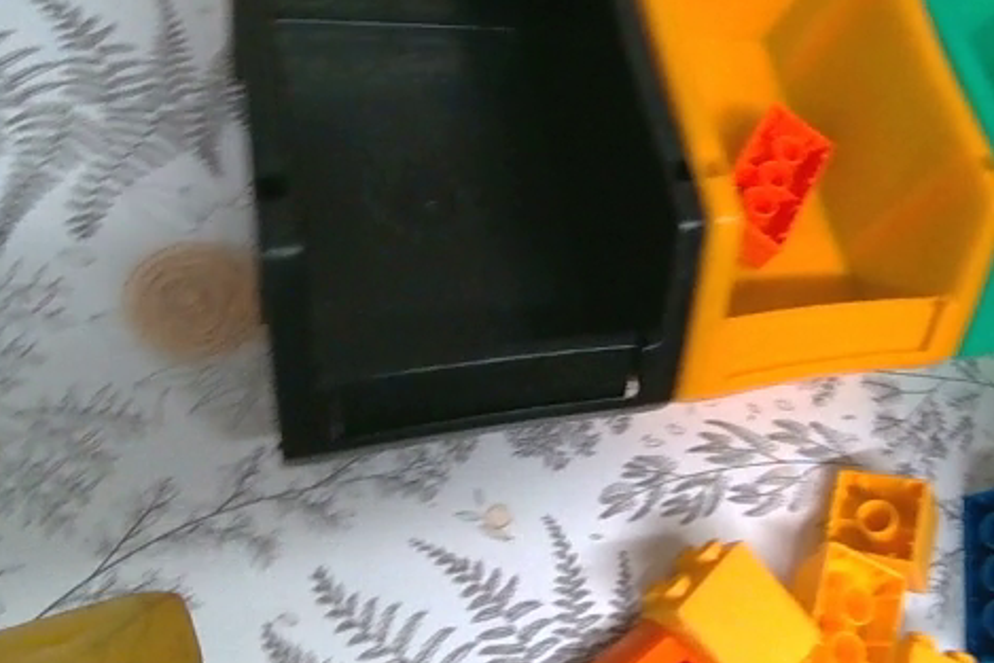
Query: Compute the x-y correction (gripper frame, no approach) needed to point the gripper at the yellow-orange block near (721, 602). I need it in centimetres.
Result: Right: 3.7 cm; down: 11.0 cm
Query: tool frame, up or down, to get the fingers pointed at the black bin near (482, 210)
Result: Down
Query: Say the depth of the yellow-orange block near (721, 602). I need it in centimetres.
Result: 24.5 cm
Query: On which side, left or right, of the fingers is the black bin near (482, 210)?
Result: Left
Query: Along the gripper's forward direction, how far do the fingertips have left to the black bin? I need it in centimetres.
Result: 21.8 cm
